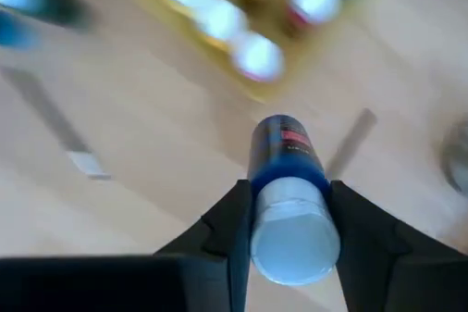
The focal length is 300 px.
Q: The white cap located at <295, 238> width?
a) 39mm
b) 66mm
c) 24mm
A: c
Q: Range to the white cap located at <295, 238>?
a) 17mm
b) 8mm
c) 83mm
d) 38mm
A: c
